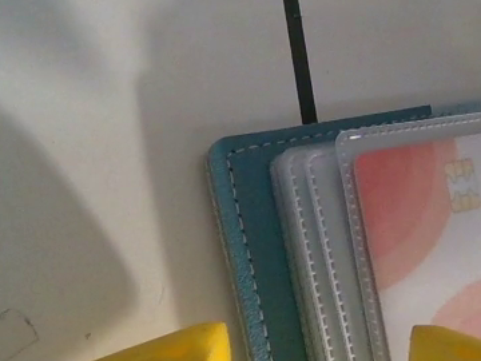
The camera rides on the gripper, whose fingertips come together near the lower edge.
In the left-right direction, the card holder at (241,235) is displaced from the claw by 1.5 centimetres left.
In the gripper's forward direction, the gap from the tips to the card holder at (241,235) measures 1.5 centimetres.
